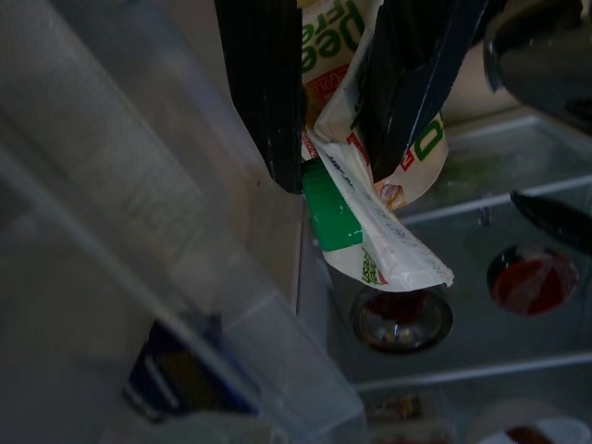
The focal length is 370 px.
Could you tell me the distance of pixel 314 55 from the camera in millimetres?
104

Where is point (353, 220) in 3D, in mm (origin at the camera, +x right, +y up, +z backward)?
(14, 2, -92)

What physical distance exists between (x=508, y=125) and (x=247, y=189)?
517 millimetres

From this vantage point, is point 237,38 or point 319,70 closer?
point 237,38

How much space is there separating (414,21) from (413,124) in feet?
0.062

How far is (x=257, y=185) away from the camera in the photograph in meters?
0.487

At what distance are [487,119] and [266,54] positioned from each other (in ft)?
2.429

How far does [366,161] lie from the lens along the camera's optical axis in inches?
3.41

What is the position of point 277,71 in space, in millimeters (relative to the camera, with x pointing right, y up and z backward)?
(-3, 29, -67)

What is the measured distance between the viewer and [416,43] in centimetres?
6.6

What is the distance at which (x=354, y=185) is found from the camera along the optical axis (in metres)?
0.085

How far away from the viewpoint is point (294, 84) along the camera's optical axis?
2.73 inches

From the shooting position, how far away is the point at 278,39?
0.212ft

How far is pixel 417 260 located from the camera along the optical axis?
9.6cm

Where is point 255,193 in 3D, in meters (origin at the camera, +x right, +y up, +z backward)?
(-0.053, 0.045, -0.482)

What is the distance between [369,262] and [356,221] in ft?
0.046

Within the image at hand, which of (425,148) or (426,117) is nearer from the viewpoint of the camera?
(426,117)

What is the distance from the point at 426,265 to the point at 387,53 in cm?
5.4

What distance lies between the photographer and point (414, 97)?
71mm

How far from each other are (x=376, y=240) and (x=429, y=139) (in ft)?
0.138
